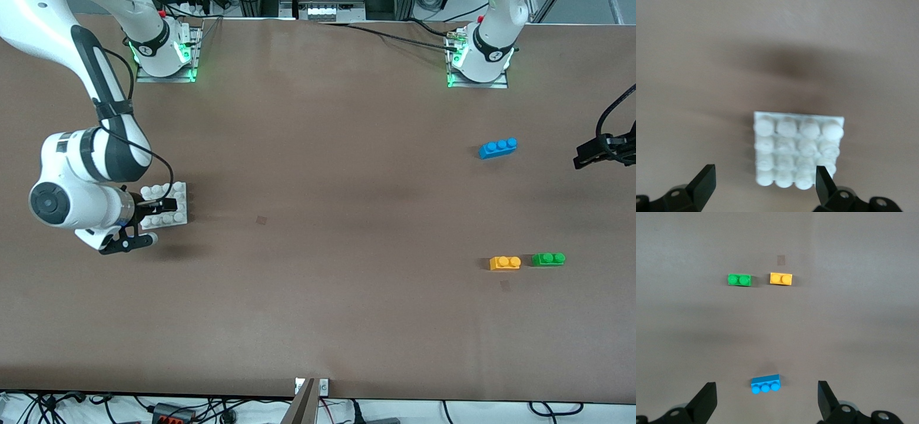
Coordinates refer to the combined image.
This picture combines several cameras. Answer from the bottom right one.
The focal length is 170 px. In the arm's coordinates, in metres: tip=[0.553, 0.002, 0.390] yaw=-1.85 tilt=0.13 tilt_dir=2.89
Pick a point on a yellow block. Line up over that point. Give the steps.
Yellow block: at (781, 278)
Where the gripper would land: (775, 312)
Offset right in the picture ≈ 0.021 m
Offset up in the picture ≈ 0.106 m
Picture right, in the arm's axes = (cos(yaw), sin(yaw)) = (cos(-1.85), sin(-1.85)) = (-0.276, -0.961)
Picture up, in the arm's axes = (-sin(yaw), cos(yaw)) = (0.961, -0.276)
Move = offset right · picture right + offset up · picture up = 0.021 · (-0.276, -0.961) + 0.106 · (0.961, -0.276) = (0.096, -0.049) m
Goal = tip + move = (0.553, 0.002) + (0.096, -0.049) = (0.649, -0.047) m
Distance to move = √(0.096² + (-0.049)²) = 0.108 m
Lined up to begin with (within 0.02 m)? 0.108 ≥ 0.02, so no
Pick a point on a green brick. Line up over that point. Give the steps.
Green brick: at (739, 279)
Where the gripper would land: (775, 312)
Offset right in the picture ≈ -0.098 m
Offset up in the picture ≈ 0.106 m
Picture right, in the arm's axes = (cos(yaw), sin(yaw)) = (cos(-1.85), sin(-1.85)) = (-0.276, -0.961)
Picture up, in the arm's axes = (-sin(yaw), cos(yaw)) = (0.961, -0.276)
Move = offset right · picture right + offset up · picture up = -0.098 · (-0.276, -0.961) + 0.106 · (0.961, -0.276) = (0.129, 0.065) m
Goal = tip + move = (0.553, 0.002) + (0.129, 0.065) = (0.682, 0.067) m
Distance to move = √(0.129² + 0.065²) = 0.144 m
Lined up to begin with (within 0.02 m)? 0.144 ≥ 0.02, so no
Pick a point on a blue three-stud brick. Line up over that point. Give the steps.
Blue three-stud brick: at (765, 384)
Where the gripper would land: (775, 312)
Offset right in the picture ≈ -0.038 m
Offset up in the picture ≈ -0.233 m
Picture right, in the arm's axes = (cos(yaw), sin(yaw)) = (cos(-1.85), sin(-1.85)) = (-0.276, -0.961)
Picture up, in the arm's axes = (-sin(yaw), cos(yaw)) = (0.961, -0.276)
Move = offset right · picture right + offset up · picture up = -0.038 · (-0.276, -0.961) + (-0.233) · (0.961, -0.276) = (-0.213, 0.101) m
Goal = tip + move = (0.553, 0.002) + (-0.213, 0.101) = (0.340, 0.103) m
Distance to move = √((-0.213)² + 0.101²) = 0.236 m
Lined up to begin with (within 0.02 m)? 0.236 ≥ 0.02, so no
